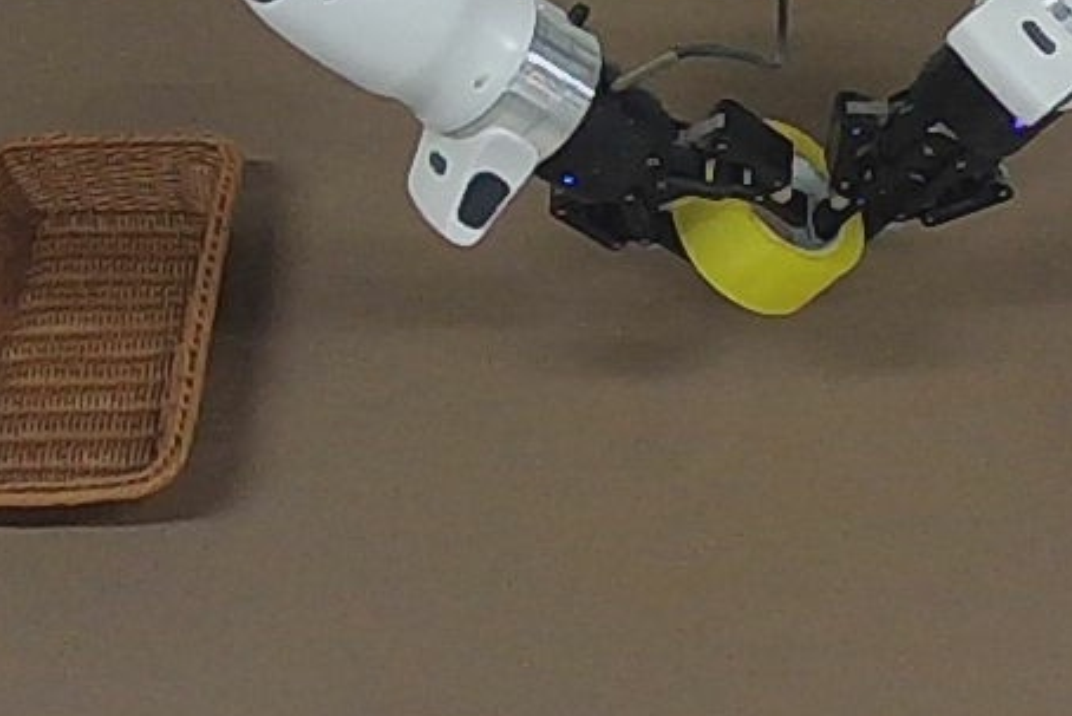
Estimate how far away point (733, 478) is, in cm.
96.9
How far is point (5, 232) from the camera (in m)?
1.038
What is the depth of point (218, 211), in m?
1.048
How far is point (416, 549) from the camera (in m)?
0.938
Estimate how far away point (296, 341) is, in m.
1.029
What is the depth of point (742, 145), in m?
0.783
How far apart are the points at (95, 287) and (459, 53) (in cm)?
48.8
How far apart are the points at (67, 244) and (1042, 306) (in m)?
0.715
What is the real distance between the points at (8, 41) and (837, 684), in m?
0.853
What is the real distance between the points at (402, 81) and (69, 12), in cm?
66.0
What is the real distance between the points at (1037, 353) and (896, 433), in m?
0.125
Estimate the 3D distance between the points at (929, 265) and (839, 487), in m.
0.199
